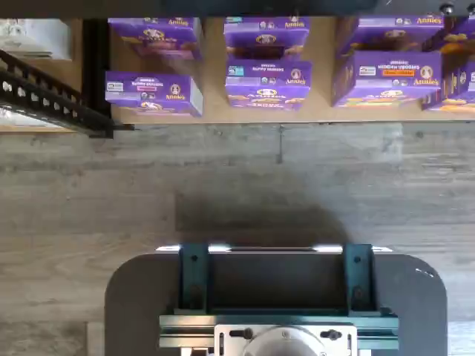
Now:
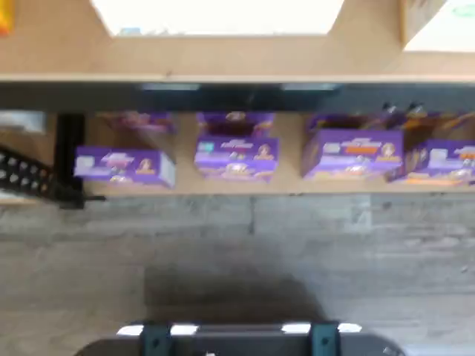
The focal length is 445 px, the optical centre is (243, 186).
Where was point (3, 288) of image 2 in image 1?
[40, 214]
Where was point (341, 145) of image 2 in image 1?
[377, 68]
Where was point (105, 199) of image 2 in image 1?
[134, 128]
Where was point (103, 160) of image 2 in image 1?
[133, 84]
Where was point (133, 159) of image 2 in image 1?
[162, 84]
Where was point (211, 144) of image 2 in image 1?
[241, 69]
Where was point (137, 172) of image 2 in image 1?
[168, 97]
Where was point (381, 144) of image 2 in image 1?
[418, 67]
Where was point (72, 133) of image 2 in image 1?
[99, 60]
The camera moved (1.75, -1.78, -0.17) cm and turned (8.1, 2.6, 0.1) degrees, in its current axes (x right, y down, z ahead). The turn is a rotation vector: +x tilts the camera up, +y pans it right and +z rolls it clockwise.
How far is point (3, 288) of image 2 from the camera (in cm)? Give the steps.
Match in image 1: (40, 214)
Lens distortion: small
Corrected for the turn = (40, 214) rotated by (-8.1, -2.6, -0.1) degrees = (11, 280)
Parallax in x = 11 - 3 = 8 px, too small to triangulate
Estimated depth ≈ 98.5 cm
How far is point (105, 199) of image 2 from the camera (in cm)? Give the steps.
Match in image 1: (134, 128)
Lens distortion: small
Corrected for the turn = (134, 128) rotated by (-8.1, -2.6, -0.1) degrees = (113, 191)
Parallax in x = 113 - 105 = 8 px, too small to triangulate
Estimated depth ≈ 101.2 cm
